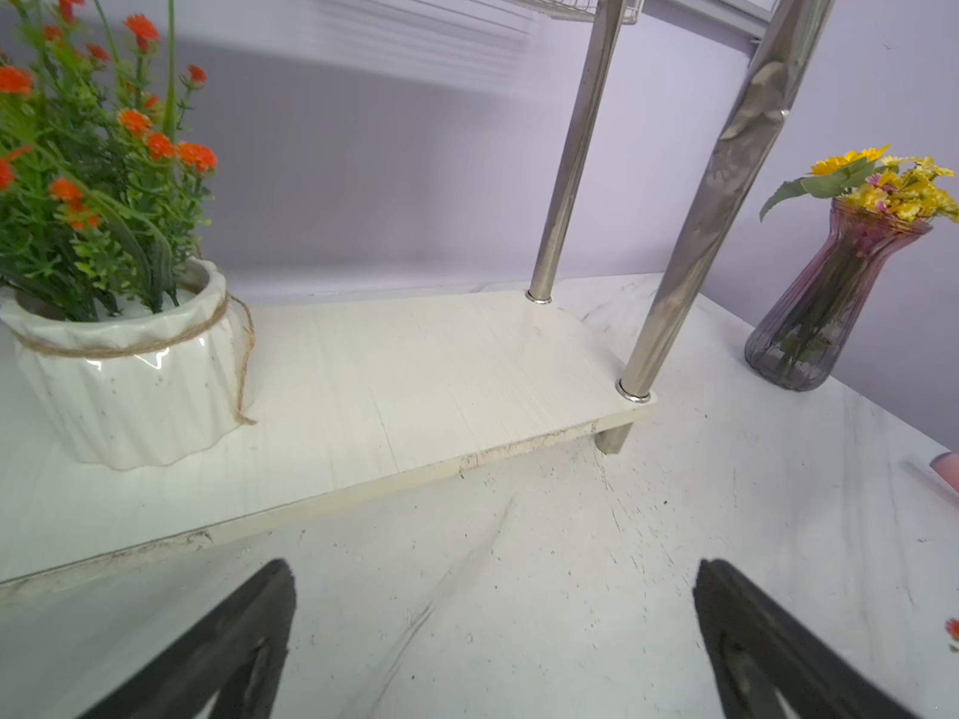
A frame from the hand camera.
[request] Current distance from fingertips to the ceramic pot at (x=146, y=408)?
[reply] Approx. 20 cm.
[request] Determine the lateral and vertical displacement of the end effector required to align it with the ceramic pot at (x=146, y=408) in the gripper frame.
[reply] Left: 17 cm, down: 2 cm.
